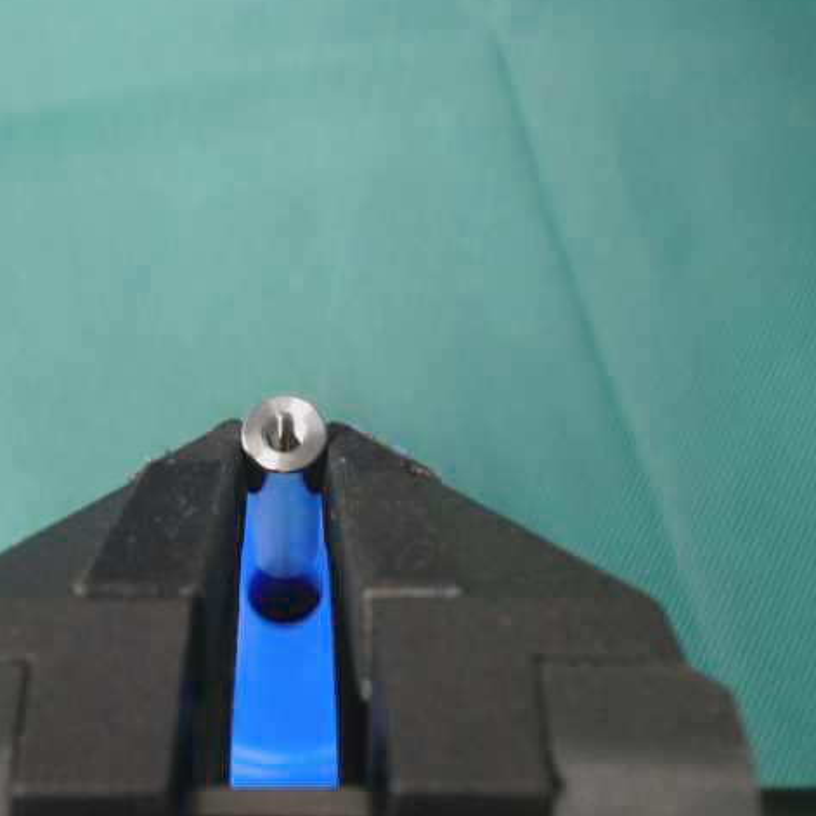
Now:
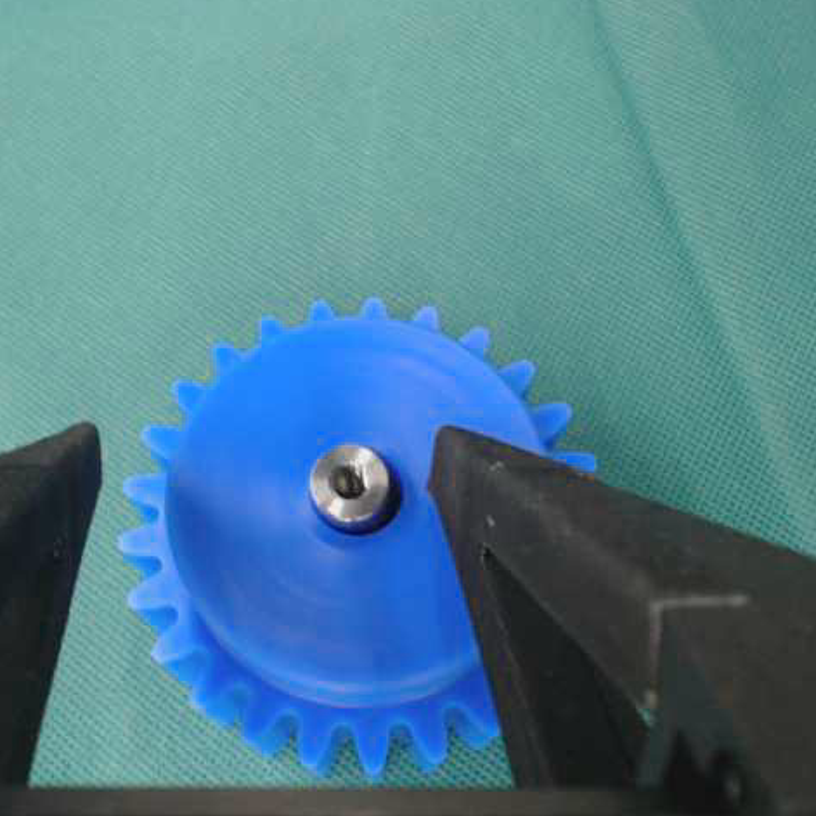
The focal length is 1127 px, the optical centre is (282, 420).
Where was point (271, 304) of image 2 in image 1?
hidden
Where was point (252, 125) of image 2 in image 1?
[234, 260]
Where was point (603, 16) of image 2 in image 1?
[542, 171]
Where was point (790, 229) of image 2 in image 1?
[699, 363]
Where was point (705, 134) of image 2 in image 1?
[628, 277]
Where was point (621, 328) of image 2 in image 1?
[550, 447]
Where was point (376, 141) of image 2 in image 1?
[343, 277]
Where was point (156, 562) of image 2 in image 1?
moved
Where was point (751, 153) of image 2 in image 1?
[666, 295]
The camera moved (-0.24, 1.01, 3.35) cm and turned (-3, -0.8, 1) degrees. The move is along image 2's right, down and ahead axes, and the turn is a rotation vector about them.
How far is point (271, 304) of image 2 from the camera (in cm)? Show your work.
In image 1: hidden, so can't triangulate
Depth by eye: about 23.1 cm
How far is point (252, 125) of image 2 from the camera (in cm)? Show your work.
In image 1: (234, 260)
Lens distortion: small
With the camera's turn undone = (234, 260) rotated by (3, 0.8, -1) degrees = (246, 200)
Shift in y = 200 - 125 = 75 px
Pixels from centre = 200 - 420 = -220 px
Depth = (focal length * move down - pixels from centre * move ahead) / shift = (1127 * 1.01 - (-220) * 3.35) / 75 = (1138.27 - (-737)) / 75 = 1875.27 / 75 = 25.0 cm
